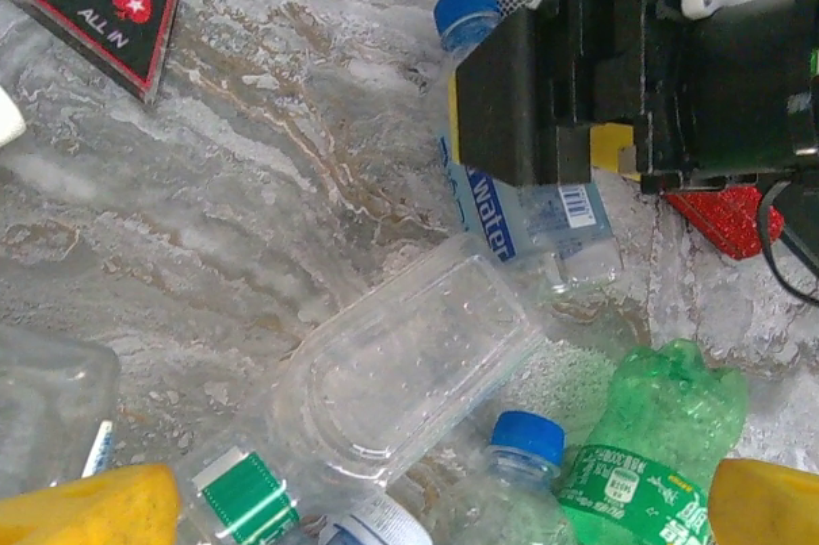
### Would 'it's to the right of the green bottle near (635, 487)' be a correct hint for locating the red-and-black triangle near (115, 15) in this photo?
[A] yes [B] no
B

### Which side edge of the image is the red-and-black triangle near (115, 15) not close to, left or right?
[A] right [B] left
A

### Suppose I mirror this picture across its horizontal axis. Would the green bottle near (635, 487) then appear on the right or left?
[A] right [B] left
A

